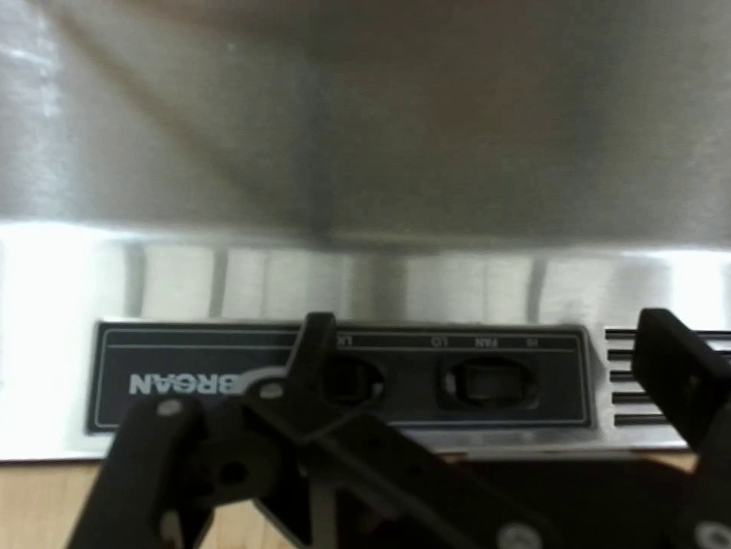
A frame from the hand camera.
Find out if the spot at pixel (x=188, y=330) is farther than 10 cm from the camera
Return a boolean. True
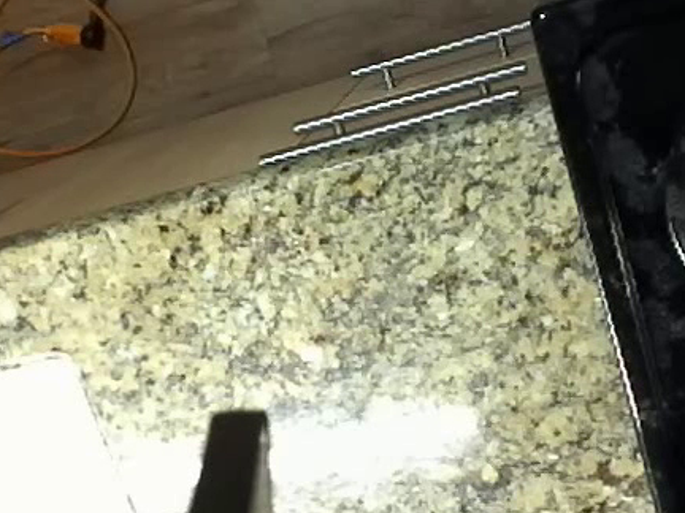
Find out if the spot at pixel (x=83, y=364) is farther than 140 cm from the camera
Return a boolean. False
